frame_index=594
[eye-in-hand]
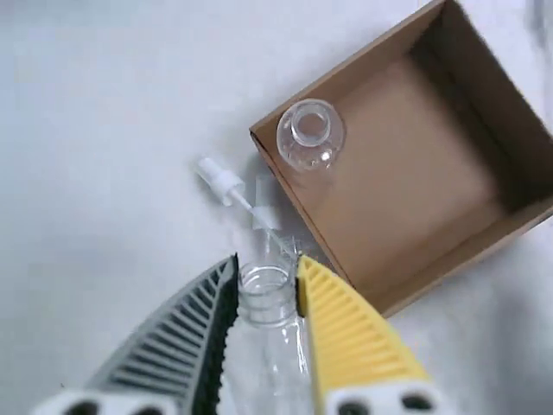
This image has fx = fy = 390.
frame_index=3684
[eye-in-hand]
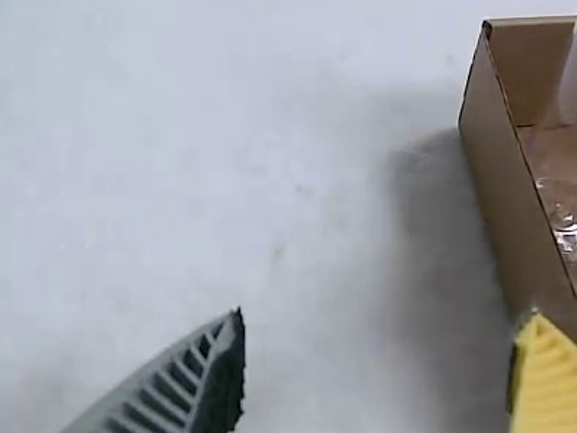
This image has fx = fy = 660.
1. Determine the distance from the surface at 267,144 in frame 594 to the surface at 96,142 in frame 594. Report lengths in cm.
About 15.6cm apart.
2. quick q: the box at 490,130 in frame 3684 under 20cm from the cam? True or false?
false
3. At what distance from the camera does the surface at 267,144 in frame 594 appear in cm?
30.5cm from the camera.
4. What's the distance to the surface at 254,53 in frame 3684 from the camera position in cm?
Close to 33.9cm.
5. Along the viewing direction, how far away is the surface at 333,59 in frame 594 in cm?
Close to 31.7cm.
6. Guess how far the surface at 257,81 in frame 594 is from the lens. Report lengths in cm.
32.4cm or so.
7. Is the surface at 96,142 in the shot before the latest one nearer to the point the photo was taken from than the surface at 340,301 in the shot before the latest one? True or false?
false
